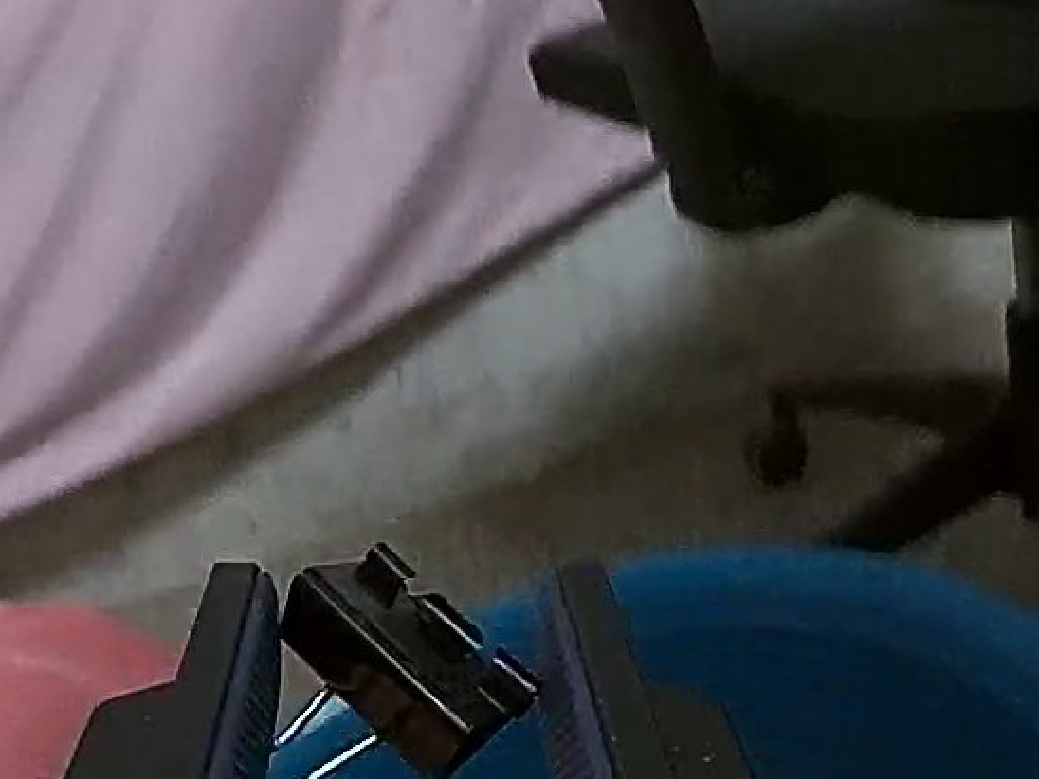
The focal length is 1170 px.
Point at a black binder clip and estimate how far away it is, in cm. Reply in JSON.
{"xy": [410, 692], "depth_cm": 10.4}
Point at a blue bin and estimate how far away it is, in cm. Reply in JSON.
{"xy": [876, 645], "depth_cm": 27.1}
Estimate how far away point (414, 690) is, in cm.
10.3
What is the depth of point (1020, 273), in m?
0.710
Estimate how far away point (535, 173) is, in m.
1.095
